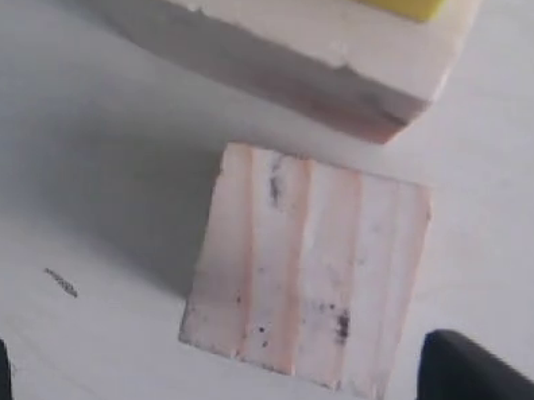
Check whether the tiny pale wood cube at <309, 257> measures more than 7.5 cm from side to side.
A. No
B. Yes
A
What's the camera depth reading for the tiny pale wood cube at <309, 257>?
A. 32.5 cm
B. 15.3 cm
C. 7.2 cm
B
